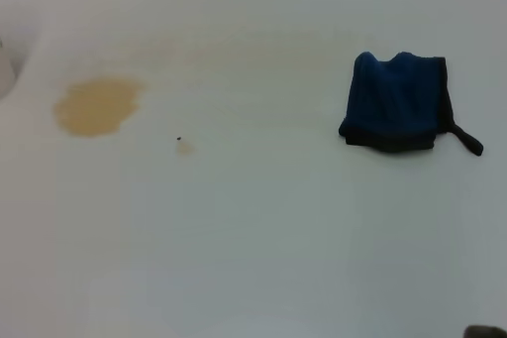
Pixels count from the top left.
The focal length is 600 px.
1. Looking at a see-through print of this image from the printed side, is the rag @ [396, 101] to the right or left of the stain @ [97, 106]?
right
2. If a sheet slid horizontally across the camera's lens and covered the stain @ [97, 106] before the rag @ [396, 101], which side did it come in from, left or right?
left
